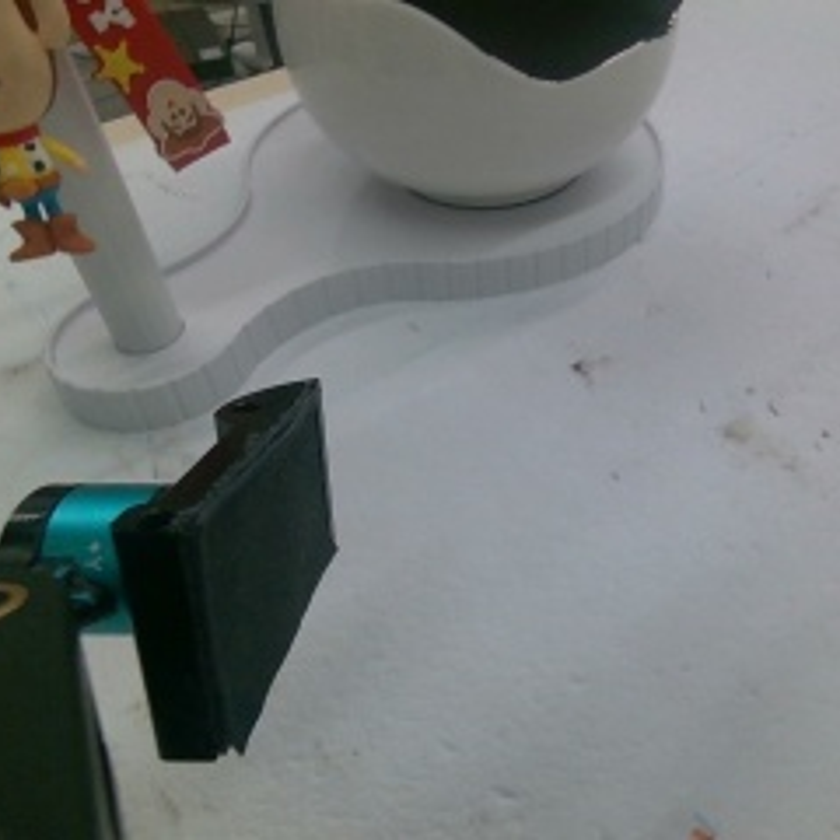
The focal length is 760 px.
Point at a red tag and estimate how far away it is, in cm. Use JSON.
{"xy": [159, 82], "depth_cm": 17.7}
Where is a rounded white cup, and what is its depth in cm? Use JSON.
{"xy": [484, 106], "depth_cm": 22.2}
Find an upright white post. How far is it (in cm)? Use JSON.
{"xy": [113, 225], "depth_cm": 19.8}
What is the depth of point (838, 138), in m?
0.342
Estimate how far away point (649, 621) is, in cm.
17.6
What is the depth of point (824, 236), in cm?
28.6
